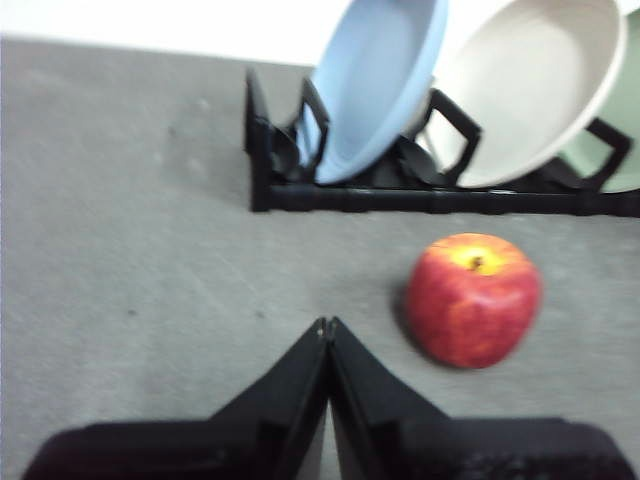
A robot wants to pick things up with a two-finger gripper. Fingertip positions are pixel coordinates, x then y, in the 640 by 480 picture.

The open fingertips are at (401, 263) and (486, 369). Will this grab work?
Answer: Yes

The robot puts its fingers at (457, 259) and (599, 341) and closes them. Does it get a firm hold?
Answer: No

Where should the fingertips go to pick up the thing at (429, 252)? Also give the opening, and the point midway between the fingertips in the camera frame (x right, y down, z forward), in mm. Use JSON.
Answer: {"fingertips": [[396, 269], [545, 340]], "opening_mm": 90, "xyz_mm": [80, 36, 263]}

